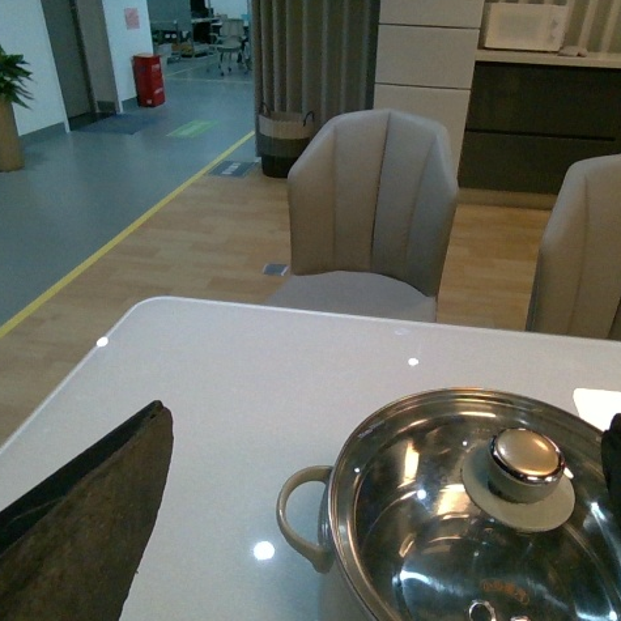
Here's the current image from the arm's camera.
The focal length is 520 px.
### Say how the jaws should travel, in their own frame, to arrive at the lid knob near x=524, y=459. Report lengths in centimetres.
Right: 10.3cm / down: 16.0cm / forward: 14.9cm.

